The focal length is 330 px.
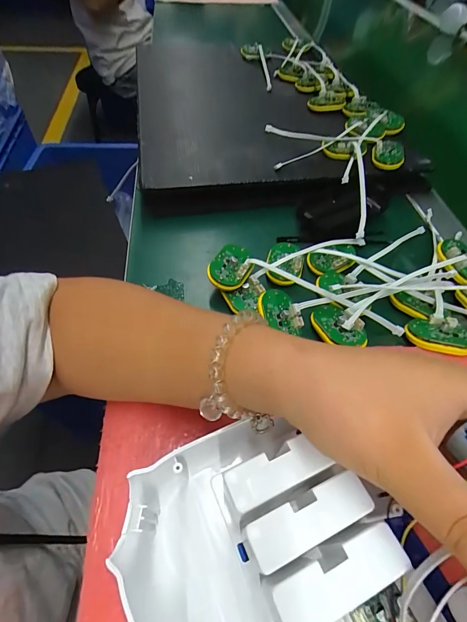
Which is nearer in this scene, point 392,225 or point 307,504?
point 307,504

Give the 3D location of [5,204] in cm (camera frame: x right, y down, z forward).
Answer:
(-89.0, -41.5, 127.5)

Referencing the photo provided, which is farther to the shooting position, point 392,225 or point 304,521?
point 392,225

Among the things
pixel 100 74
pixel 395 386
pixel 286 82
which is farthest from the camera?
pixel 100 74

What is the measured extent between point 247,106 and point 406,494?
0.861 meters

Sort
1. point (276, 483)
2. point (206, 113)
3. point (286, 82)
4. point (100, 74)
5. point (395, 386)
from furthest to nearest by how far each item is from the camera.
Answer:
point (100, 74) > point (206, 113) > point (286, 82) > point (276, 483) > point (395, 386)

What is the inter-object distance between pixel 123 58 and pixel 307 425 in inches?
50.08

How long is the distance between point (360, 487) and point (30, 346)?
0.201 metres

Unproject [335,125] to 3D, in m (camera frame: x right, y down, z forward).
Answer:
(0.151, -0.275, 0.483)

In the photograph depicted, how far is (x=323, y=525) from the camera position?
0.478 ft

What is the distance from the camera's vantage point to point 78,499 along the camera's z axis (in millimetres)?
353

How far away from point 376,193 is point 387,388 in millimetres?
321

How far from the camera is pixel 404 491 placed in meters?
0.117

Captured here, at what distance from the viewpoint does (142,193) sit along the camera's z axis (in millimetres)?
365

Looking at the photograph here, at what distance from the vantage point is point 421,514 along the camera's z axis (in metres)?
0.113

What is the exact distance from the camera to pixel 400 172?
0.381m

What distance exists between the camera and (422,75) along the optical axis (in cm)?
91.9

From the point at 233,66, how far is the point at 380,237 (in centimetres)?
47.4

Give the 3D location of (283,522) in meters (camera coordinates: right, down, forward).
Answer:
(0.022, 0.095, 0.147)

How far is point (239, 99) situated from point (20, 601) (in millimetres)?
868

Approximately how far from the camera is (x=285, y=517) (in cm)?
14.8

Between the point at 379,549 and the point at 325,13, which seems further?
the point at 325,13

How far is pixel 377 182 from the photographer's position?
0.378m
